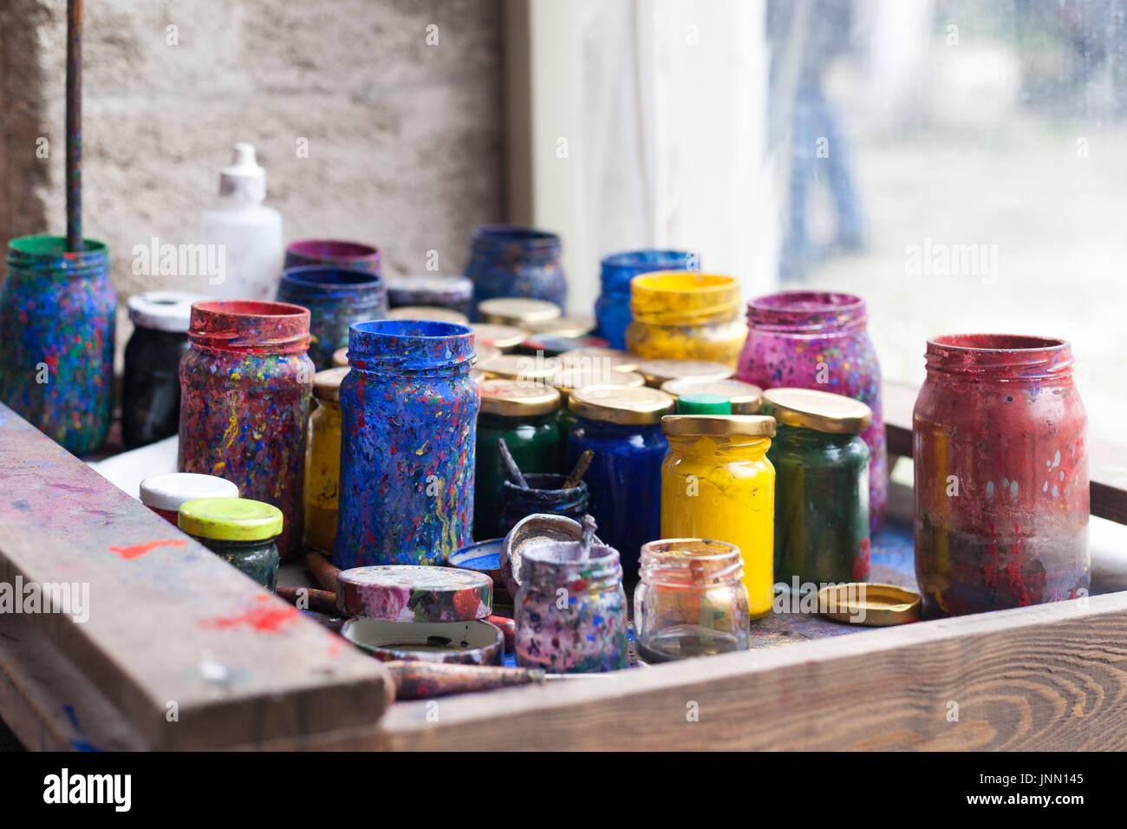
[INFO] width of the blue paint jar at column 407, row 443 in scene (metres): 0.072
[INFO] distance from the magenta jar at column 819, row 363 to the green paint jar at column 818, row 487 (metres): 0.118
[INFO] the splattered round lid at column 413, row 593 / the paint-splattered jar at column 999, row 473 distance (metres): 0.323
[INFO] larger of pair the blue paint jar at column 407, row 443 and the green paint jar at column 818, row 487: blue paint jar
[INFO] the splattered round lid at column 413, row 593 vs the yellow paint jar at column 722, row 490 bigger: yellow paint jar
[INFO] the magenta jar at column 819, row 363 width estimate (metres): 0.073
